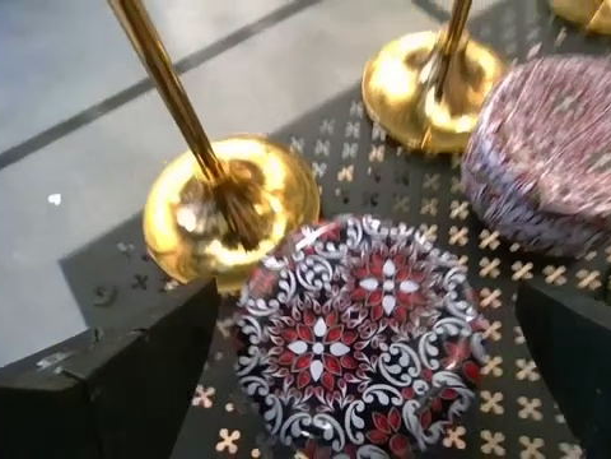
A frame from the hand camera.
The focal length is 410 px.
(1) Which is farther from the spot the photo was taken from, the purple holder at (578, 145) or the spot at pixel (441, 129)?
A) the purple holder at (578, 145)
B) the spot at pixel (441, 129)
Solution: B)
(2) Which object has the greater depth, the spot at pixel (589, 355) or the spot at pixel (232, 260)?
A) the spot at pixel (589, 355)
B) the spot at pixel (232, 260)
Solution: B)
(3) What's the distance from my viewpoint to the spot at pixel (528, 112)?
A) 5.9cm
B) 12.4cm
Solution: B)
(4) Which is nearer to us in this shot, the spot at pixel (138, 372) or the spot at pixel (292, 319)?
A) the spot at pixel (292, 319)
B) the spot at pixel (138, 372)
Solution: B)
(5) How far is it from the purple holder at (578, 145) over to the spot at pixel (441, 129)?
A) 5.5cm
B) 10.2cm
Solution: A)
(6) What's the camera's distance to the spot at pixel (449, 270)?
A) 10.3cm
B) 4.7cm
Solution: A)
